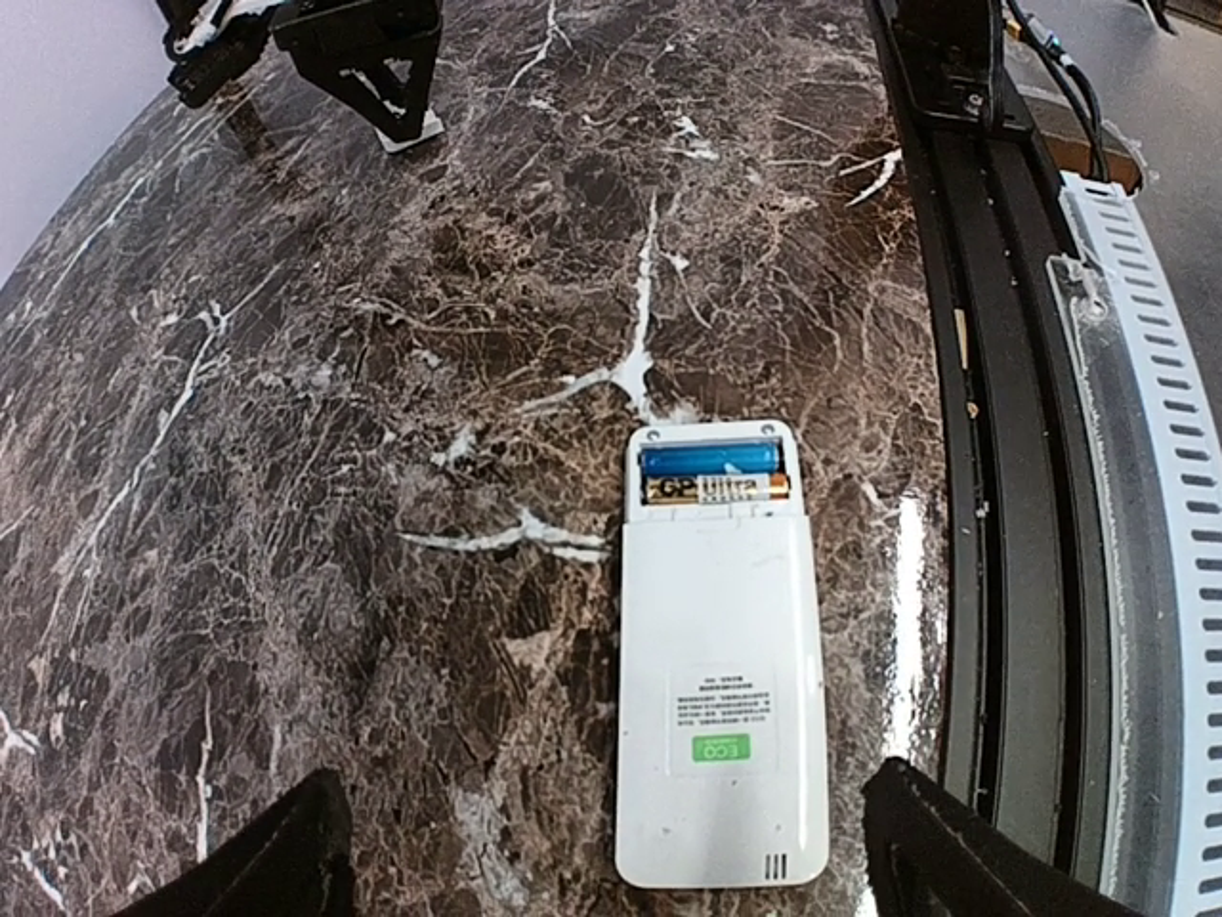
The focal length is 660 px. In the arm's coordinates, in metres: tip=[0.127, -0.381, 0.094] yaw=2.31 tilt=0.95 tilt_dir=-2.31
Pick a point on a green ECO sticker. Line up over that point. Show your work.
Green ECO sticker: pixel (711, 749)
Where the gripper would land: (645, 806)
Error right in the picture ≈ 0.018 m
Error up in the picture ≈ 0.014 m
Picture right, in the arm's axes = (cos(yaw), sin(yaw)) = (cos(2.31), sin(2.31)) = (-0.674, 0.739)
Picture up, in the arm's axes = (-sin(yaw), cos(yaw)) = (-0.739, -0.674)
Move = error right · picture right + error up · picture up = 0.018 · (-0.674, 0.739) + 0.014 · (-0.739, -0.674) = (-0.022, 0.004) m
New position = tip + move = (0.127, -0.381) + (-0.022, 0.004) = (0.105, -0.377) m
Length of the move = √((-0.022)² + 0.004²) = 0.022 m
Lined up to begin with (within 0.02 m)? 0.022 ≥ 0.02, so no
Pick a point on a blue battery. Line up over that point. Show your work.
Blue battery: pixel (757, 457)
Where the gripper would land: (645, 806)
Error right in the picture ≈ 0.037 m
Error up in the picture ≈ 0.097 m
Picture right, in the arm's axes = (cos(yaw), sin(yaw)) = (cos(2.31), sin(2.31)) = (-0.674, 0.739)
Picture up, in the arm's axes = (-sin(yaw), cos(yaw)) = (-0.739, -0.674)
Move = error right · picture right + error up · picture up = 0.037 · (-0.674, 0.739) + 0.097 · (-0.739, -0.674) = (-0.097, -0.038) m
New position = tip + move = (0.127, -0.381) + (-0.097, -0.038) = (0.030, -0.419) m
Length of the move = √((-0.097)² + (-0.038)²) = 0.104 m
Lined up to begin with (within 0.02 m)? 0.104 ≥ 0.02, so no
